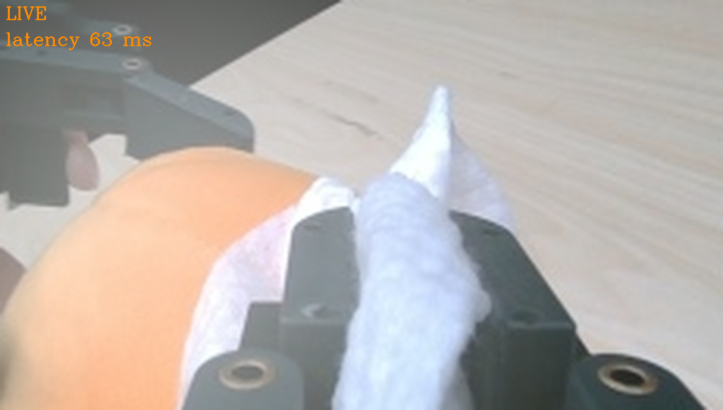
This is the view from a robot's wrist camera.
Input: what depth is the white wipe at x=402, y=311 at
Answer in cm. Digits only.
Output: 7.6
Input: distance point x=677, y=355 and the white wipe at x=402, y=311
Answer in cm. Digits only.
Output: 17.4
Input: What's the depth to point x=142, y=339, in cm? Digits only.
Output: 10.3
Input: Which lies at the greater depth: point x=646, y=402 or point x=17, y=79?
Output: point x=17, y=79
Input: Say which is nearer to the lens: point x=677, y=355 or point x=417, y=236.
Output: point x=417, y=236
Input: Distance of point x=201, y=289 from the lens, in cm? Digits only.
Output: 10.5
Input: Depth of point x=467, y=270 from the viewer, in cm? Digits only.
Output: 8.4
